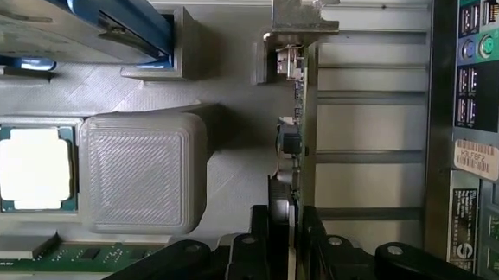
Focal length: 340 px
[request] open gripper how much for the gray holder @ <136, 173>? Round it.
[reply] Just about 3 cm.
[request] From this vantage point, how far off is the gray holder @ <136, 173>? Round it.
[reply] That's 8 cm.
